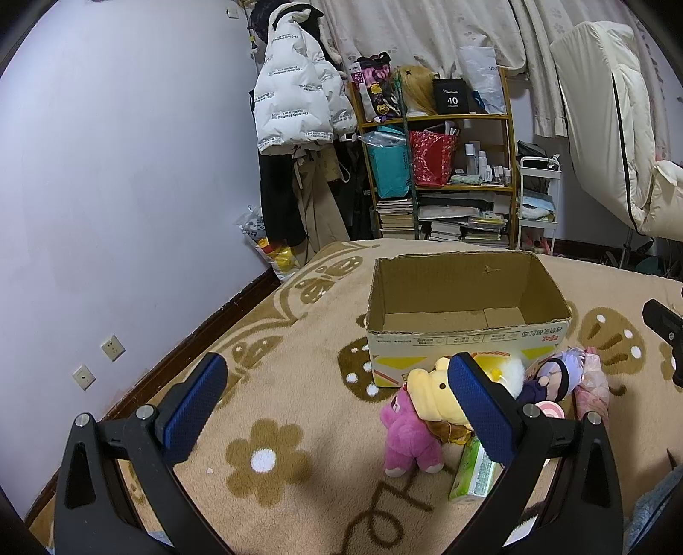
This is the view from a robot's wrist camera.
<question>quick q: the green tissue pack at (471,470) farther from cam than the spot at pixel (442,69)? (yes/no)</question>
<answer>no</answer>
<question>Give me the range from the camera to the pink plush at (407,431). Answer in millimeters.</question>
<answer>224 mm</answer>
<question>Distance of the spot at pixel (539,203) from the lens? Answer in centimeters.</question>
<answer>87.9 cm</answer>
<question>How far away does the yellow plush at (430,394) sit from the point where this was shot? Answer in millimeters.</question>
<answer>225 mm</answer>
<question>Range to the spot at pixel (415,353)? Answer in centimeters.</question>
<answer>26.6 cm</answer>
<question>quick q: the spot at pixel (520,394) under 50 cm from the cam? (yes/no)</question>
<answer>yes</answer>
